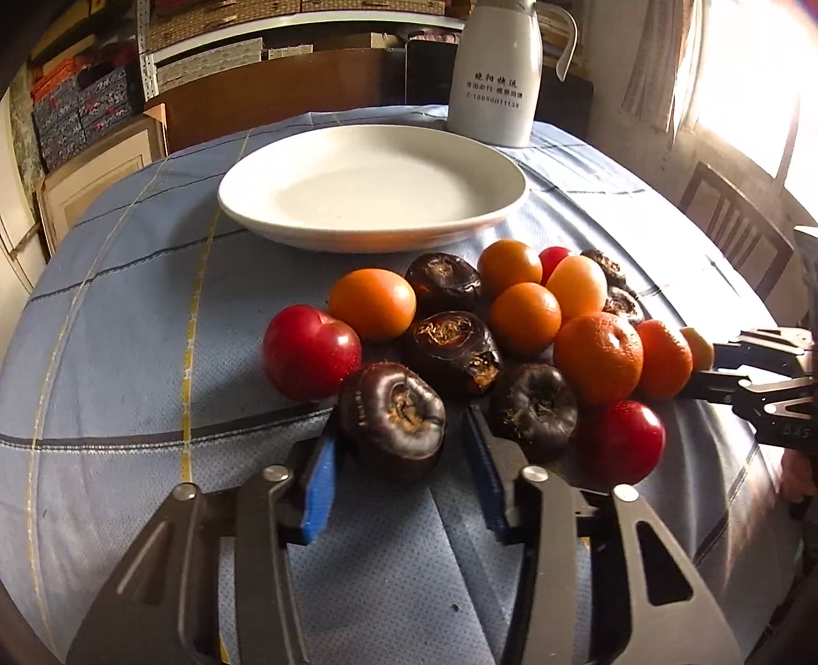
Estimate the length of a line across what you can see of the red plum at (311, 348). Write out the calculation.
Physical span ≈ 3.6 cm
Edge pixels: (286, 397), (329, 316)
Span in the image = √((329 − 286)² + (397 − 316)²) = 92 px
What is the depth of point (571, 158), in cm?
40.6
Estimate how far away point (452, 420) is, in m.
0.13
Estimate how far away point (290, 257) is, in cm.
19.7
